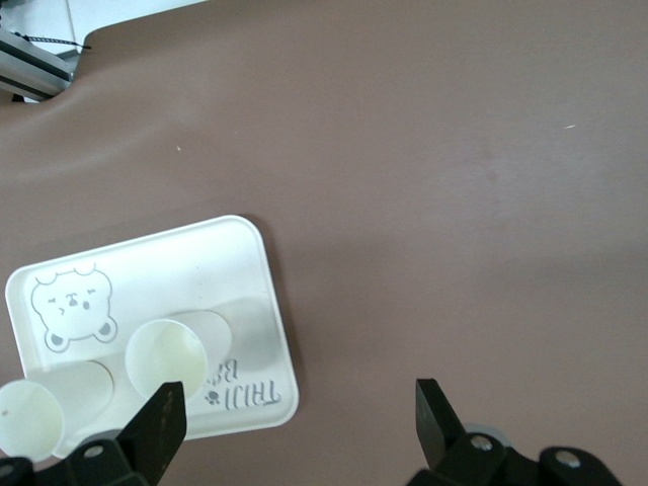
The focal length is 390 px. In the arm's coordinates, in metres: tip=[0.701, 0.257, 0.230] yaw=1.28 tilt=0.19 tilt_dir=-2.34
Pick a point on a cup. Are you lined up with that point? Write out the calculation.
Cup: at (44, 407)
Spot straight below the gripper: (353, 297)
Gap right in the image ≈ -0.282 m
Gap up in the image ≈ -0.094 m
Image right, in the arm's axes = (cos(yaw), sin(yaw)) = (cos(1.28), sin(1.28)) = (0.287, 0.958)
Image up, in the arm's axes = (-sin(yaw), cos(yaw)) = (-0.958, 0.287)
Move = gap right × image right + gap up × image up = -0.282 × (0.287, 0.958) + (-0.094) × (-0.958, 0.287) = (0.009, -0.297) m
Goal = tip + move = (0.701, 0.257) + (0.009, -0.297) = (0.710, -0.040) m
Length of the move = √(0.009² + (-0.297)²) = 0.297 m
Lined up (within 0.02 m)? 0.297 ≥ 0.02, so no
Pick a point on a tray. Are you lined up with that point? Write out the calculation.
Tray: at (208, 265)
Spot straight below the gripper: (353, 297)
Gap right in the image ≈ -0.152 m
Gap up in the image ≈ 0.033 m
Image right, in the arm's axes = (cos(yaw), sin(yaw)) = (cos(1.28), sin(1.28)) = (0.287, 0.958)
Image up, in the arm's axes = (-sin(yaw), cos(yaw)) = (-0.958, 0.287)
Move = gap right × image right + gap up × image up = -0.152 × (0.287, 0.958) + 0.033 × (-0.958, 0.287) = (-0.075, -0.136) m
Goal = tip + move = (0.701, 0.257) + (-0.075, -0.136) = (0.626, 0.121) m
Length of the move = √((-0.075)² + (-0.136)²) = 0.155 m
Lined up (within 0.02 m)? 0.155 ≥ 0.02, so no
